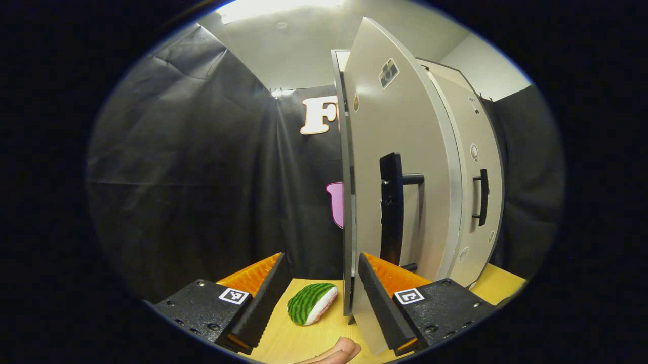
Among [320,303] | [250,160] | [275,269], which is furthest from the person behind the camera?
[250,160]

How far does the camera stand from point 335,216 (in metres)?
0.82

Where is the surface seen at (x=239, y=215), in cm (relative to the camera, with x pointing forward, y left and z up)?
(55.2, 32.3, -13.6)

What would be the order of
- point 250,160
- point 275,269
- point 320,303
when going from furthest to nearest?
point 250,160 > point 320,303 > point 275,269

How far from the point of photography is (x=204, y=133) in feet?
1.21

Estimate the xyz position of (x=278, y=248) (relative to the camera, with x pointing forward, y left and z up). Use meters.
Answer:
(0.835, 0.254, -0.416)

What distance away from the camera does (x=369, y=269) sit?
0.348ft

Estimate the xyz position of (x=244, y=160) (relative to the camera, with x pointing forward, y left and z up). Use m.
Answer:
(0.607, 0.324, 0.113)

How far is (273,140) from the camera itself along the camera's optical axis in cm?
85.0

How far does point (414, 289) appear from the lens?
0.198 ft

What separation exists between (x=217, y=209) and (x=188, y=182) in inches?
6.16

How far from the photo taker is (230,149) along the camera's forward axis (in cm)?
51.2

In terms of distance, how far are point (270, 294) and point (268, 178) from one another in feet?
2.54

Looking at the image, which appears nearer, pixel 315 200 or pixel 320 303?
pixel 320 303

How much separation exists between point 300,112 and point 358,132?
0.69 meters

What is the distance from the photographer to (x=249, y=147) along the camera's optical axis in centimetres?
64.0

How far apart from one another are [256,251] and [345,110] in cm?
70.9

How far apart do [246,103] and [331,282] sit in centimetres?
107.4

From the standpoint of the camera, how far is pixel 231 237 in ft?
1.60

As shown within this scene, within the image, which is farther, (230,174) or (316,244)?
(316,244)

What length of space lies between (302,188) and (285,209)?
0.554 feet

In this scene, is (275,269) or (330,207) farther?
(330,207)

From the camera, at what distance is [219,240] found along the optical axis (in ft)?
1.39
